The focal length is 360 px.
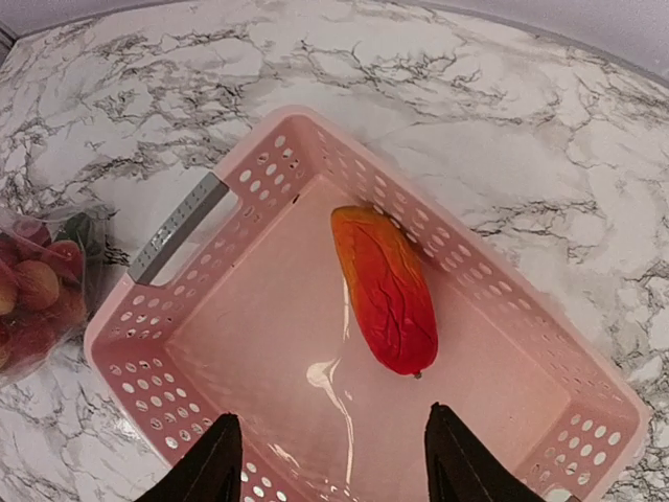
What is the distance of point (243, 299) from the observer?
0.264 meters

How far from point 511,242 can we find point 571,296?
0.065 metres

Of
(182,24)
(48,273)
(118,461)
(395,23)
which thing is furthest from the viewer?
(182,24)

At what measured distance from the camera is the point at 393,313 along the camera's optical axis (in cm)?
20.4

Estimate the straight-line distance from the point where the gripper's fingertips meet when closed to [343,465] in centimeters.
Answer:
17.2

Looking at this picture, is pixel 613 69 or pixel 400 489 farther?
pixel 613 69

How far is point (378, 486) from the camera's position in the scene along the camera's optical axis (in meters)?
0.222

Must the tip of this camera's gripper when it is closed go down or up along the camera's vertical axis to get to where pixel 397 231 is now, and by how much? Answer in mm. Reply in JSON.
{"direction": "up", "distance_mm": 62}

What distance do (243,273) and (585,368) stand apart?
0.796ft

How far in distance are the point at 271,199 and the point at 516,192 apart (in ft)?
0.613

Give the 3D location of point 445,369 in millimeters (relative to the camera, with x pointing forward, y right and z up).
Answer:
(233, 84, -85)

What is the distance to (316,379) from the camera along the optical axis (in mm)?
246

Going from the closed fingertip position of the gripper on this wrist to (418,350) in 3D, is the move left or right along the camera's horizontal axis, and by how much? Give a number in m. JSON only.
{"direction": "right", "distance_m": 0.054}

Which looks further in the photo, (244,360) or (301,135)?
(244,360)

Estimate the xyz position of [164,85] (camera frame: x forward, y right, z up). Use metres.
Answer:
(0.327, -0.170, 0.171)

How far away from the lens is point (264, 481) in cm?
21.3

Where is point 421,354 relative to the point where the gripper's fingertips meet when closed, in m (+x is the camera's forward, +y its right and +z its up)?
(0.113, 0.057, -0.012)

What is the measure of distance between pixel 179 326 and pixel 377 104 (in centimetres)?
24.3

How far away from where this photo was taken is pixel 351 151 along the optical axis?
0.191 metres

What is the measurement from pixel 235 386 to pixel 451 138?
25.5cm

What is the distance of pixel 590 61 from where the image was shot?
0.265 meters

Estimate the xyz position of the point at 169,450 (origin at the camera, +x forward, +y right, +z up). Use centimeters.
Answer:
(17.6, -9.2, -11.9)

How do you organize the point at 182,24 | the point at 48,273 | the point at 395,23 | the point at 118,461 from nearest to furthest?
1. the point at 48,273
2. the point at 118,461
3. the point at 395,23
4. the point at 182,24

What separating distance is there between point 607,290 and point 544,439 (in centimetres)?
12.6

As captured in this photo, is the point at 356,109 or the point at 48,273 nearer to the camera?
the point at 48,273

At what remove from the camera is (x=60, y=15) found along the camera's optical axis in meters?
0.416

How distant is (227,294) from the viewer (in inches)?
10.52
